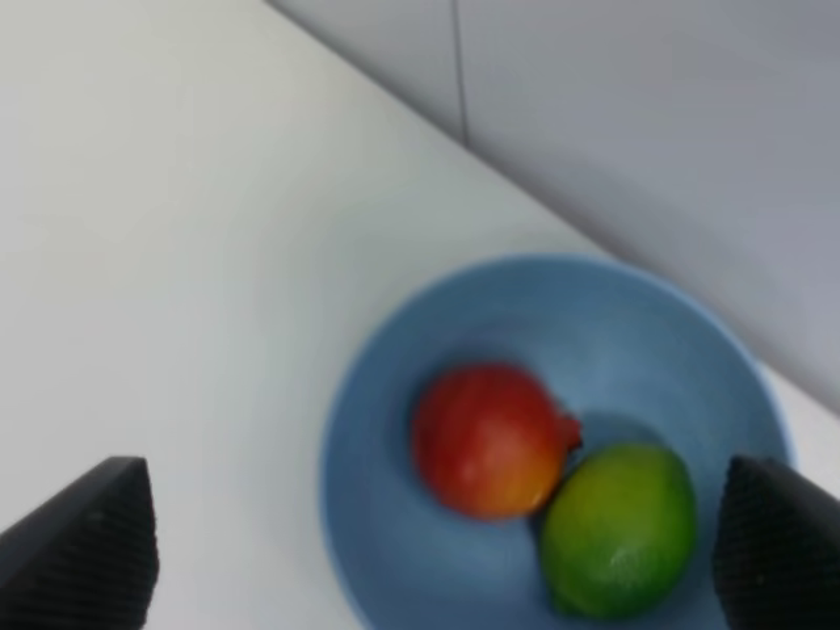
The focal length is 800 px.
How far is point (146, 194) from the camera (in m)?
0.538
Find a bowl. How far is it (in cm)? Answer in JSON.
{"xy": [394, 433], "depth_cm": 41.6}
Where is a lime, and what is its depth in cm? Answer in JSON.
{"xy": [616, 528], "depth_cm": 35.6}
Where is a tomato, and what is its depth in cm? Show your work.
Position in the image: (488, 440)
Endpoints: (417, 400), (559, 478)
Span in pixels = sqrt((559 - 417)**2 + (478 - 400)**2) = 162 px
Real span ~ 8.0 cm
Distance from the camera = focal length * real span / span in pixels = 800 * 8.0 / 162 = 39.5 cm
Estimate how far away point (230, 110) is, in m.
0.557
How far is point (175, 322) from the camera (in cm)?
49.7
